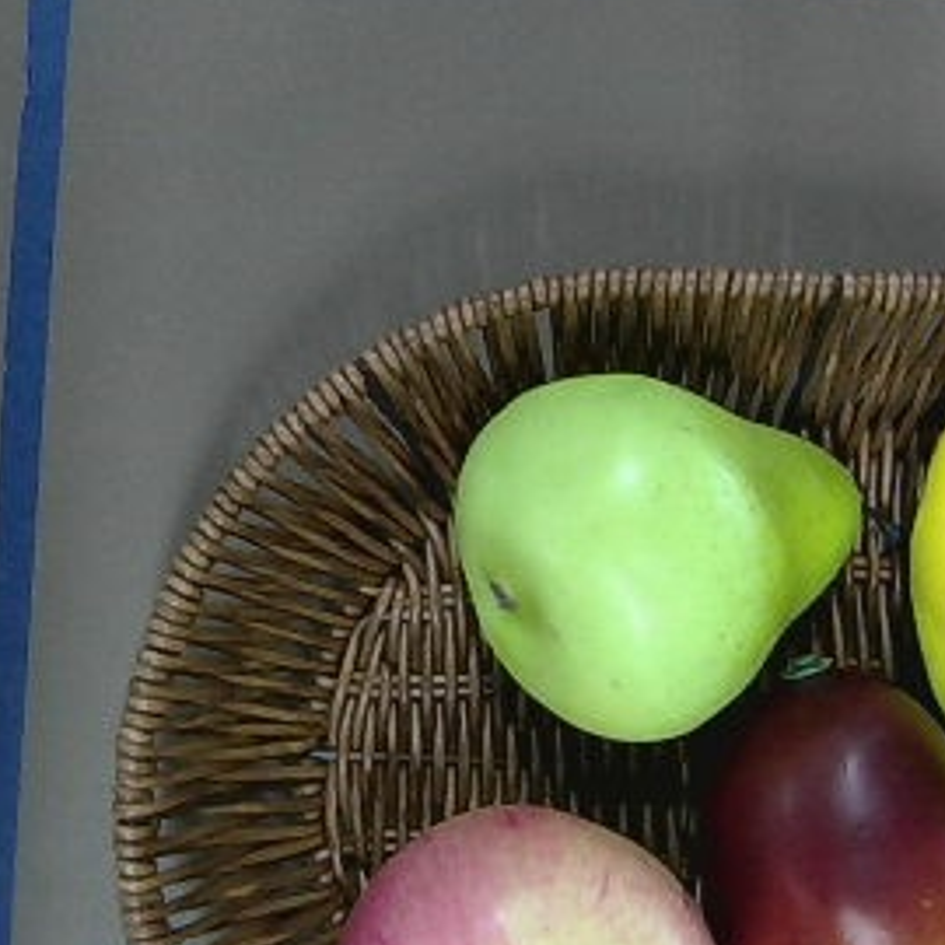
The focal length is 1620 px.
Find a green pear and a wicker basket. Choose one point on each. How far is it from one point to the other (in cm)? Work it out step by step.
Green pear: at (645, 530), depth ≈ 31.5 cm
Wicker basket: at (320, 705), depth ≈ 37.6 cm
Gap across the image ≈ 8.2 cm
Depth gap = 37.6 - 31.5 = 6.1 cm
Distance = √(gap across the image² + depth gap²) = √(8.2² + 6.1²) = 10.2 cm
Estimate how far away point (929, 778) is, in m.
0.333
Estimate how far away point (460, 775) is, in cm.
37.5
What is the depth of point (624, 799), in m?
0.377
